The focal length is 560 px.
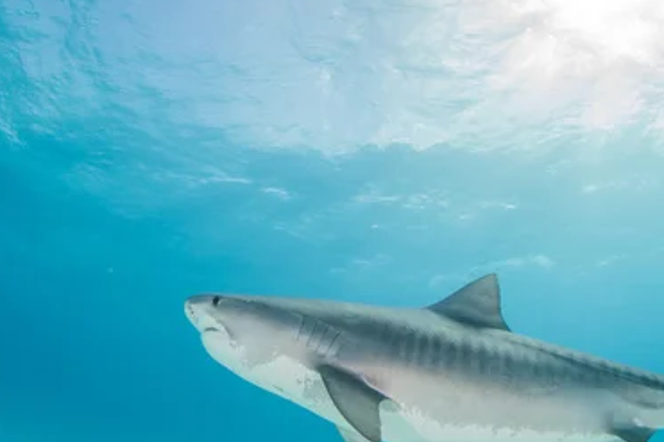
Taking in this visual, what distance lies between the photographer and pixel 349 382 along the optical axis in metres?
2.81

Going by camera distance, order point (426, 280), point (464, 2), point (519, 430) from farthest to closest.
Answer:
point (426, 280), point (464, 2), point (519, 430)

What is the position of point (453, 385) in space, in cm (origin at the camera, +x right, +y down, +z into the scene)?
(67, 90, 295)

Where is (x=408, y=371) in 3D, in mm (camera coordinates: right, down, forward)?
(422, 816, 2973)

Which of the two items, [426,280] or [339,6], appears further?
[426,280]

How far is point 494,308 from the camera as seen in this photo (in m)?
3.51

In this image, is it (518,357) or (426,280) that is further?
(426,280)

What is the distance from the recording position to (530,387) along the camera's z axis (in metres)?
3.02

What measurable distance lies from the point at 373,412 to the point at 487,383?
710 mm

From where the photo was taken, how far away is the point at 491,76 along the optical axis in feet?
61.1

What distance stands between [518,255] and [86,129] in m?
25.9

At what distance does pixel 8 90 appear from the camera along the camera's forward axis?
894 inches

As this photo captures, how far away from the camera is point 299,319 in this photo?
3.08m

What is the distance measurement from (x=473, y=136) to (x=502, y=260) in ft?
53.8

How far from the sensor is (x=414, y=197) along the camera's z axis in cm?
2739

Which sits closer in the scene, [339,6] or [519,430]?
[519,430]

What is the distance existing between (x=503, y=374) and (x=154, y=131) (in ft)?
73.5

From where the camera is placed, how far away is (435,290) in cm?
4104

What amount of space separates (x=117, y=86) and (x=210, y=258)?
17.0 metres

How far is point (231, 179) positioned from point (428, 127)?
982 cm

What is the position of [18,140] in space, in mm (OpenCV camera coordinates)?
(-13436, -3440, 26392)

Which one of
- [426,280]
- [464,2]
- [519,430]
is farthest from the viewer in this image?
[426,280]

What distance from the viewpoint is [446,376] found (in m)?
2.97
